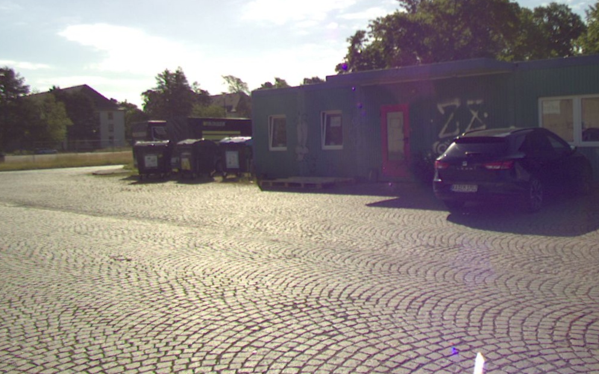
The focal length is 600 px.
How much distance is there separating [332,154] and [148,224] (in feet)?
26.0

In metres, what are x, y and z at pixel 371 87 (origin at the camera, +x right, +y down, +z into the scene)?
(2.09, -2.80, 17.23)

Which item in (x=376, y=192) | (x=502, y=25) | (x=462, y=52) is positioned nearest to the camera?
(x=376, y=192)

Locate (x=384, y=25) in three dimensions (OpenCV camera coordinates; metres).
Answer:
(6.07, -11.26, 42.11)

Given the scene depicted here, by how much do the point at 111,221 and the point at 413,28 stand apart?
32.8 metres

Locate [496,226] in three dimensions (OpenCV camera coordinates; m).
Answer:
(3.05, 0.61, 9.11)

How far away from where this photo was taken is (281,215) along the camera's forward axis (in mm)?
11855

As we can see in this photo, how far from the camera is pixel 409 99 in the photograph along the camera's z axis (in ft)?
53.5

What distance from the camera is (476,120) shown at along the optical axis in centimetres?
1488

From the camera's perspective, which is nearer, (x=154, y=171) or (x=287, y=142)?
(x=287, y=142)

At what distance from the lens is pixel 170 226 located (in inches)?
462

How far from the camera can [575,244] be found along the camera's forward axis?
7373mm

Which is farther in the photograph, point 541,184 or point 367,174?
point 367,174

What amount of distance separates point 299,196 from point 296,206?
2.24 metres

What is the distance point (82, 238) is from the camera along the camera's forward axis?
9.99 metres

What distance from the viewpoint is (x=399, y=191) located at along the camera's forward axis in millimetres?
15298

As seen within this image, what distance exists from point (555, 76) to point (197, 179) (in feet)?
46.1

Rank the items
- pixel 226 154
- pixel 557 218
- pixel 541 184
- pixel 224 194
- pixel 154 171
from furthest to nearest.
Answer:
pixel 154 171, pixel 226 154, pixel 224 194, pixel 541 184, pixel 557 218

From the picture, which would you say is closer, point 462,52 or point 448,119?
point 448,119

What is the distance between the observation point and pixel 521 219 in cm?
946

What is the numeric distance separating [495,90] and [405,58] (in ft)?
82.9

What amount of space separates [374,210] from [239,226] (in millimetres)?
2582

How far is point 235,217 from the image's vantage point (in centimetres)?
1211
